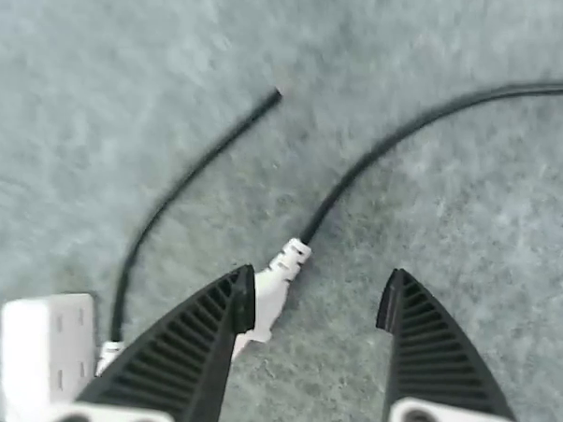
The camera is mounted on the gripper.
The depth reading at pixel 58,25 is 20.0 cm.
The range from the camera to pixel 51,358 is 15.9 cm.
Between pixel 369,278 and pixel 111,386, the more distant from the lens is pixel 369,278.
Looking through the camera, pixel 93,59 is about 19.3 cm away.
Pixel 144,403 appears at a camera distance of 7.9 cm.
